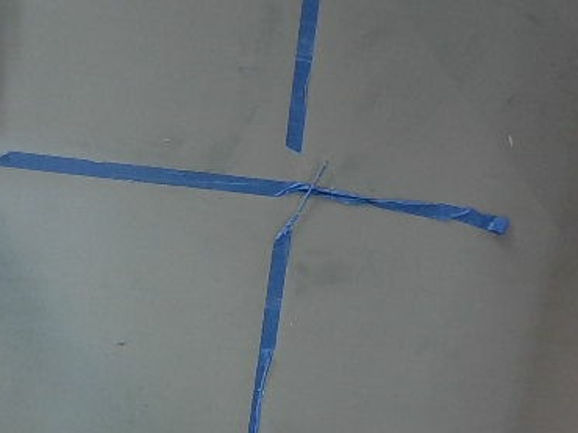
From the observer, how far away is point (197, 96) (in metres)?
0.43

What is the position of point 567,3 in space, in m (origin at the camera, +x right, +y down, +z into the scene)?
(0.158, -0.121, 0.445)

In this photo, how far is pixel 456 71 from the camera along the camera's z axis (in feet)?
1.46

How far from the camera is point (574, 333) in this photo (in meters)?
0.46

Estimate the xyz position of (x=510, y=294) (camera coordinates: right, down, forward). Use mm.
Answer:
(134, 48, 457)

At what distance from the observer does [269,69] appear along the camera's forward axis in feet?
1.43

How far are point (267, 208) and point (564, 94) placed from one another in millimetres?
185

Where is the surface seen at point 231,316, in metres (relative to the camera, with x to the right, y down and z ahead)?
(-0.035, 0.062, 0.447)

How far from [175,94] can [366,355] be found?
19.8 cm

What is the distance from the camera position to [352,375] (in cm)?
45.5

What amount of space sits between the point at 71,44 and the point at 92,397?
0.713ft

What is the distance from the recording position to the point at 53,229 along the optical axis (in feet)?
1.43

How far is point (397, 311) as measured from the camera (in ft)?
1.49

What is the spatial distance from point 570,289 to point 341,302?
0.14 m

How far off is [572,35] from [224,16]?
20.1cm

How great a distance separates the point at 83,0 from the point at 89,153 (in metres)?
0.09

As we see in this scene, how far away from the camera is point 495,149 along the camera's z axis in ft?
1.47

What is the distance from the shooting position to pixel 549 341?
1.514 feet
